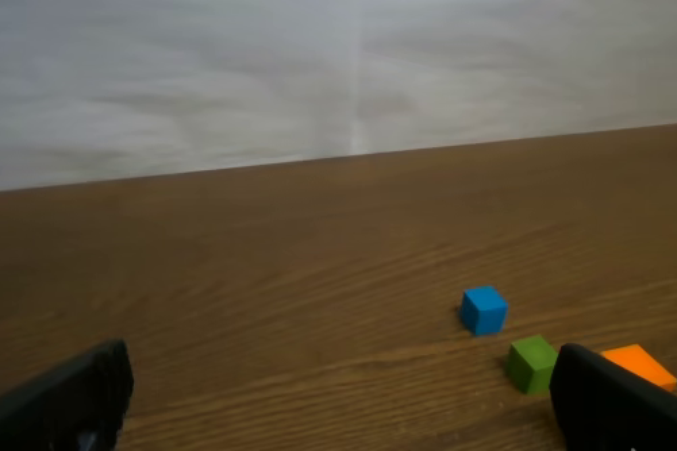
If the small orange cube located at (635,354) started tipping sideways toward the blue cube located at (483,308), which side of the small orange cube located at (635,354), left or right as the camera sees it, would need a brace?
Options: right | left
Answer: left
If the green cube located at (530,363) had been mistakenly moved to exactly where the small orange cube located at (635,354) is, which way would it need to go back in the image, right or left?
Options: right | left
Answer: left
